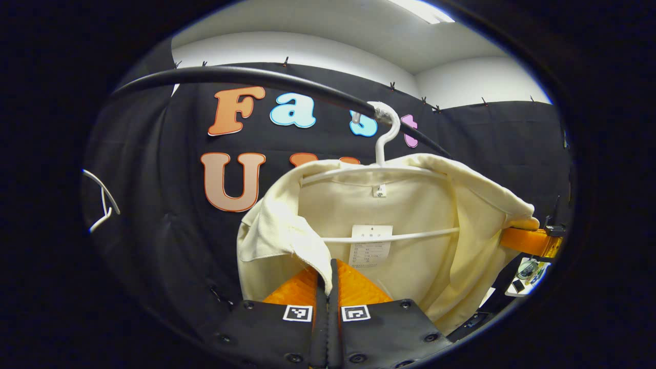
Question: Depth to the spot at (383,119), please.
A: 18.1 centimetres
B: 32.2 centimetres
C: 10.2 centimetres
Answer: A

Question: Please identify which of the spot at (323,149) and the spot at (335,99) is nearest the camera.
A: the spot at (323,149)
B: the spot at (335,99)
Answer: B

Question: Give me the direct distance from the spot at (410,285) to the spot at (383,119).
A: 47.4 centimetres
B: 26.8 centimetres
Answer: B

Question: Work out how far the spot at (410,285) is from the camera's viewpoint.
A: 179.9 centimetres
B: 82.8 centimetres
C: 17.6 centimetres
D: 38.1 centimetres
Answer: C

